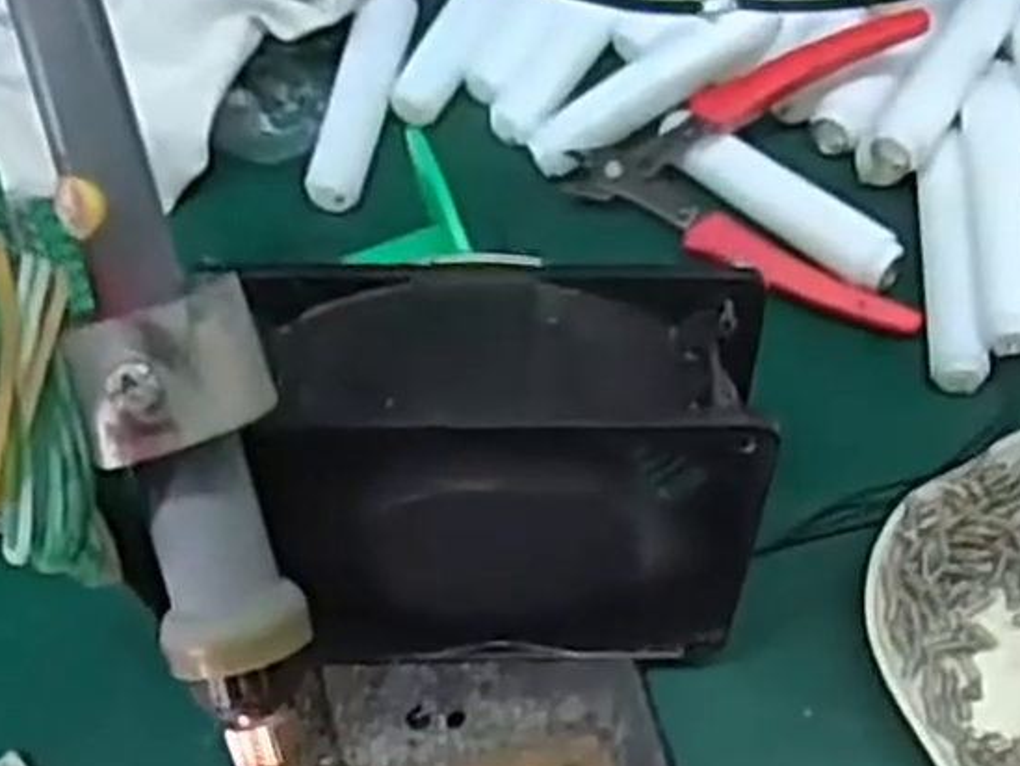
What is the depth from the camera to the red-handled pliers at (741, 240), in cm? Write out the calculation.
Edge pixels: (563, 185), (928, 16)
Physical size parallel to the image plane ≈ 12.8 cm
Size in the image = √((928 − 563)² + (185 − 16)²) = 402 px
Focal length ≈ 1340 px
Depth = focal length × physical size / size in the image = 1340 × 12.8 / 402 = 42.7 cm
